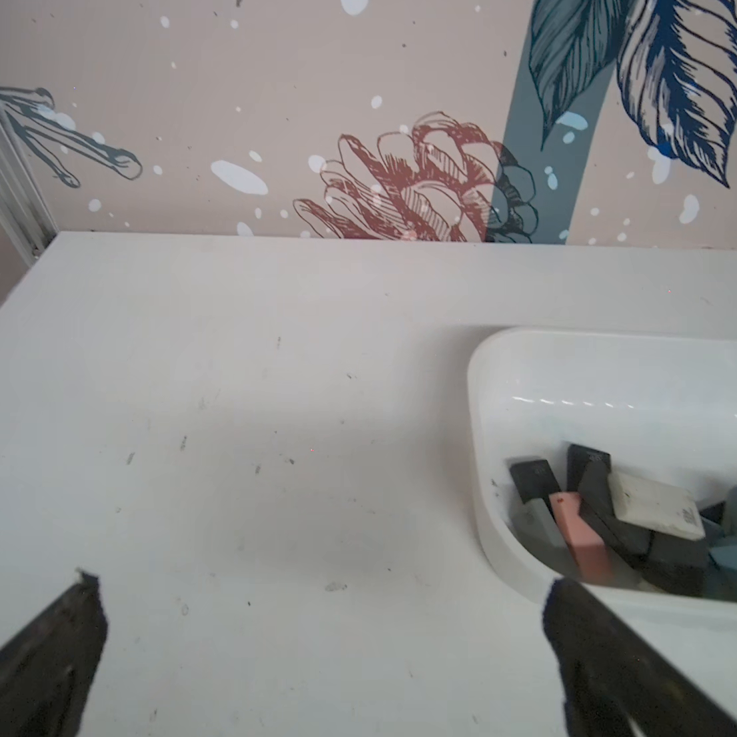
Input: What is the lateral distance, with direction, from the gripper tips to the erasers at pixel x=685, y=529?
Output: right: 20.1 centimetres
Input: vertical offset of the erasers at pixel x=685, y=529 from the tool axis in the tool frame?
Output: down: 10.6 centimetres
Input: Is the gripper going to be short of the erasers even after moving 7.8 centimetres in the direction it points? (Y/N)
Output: Y
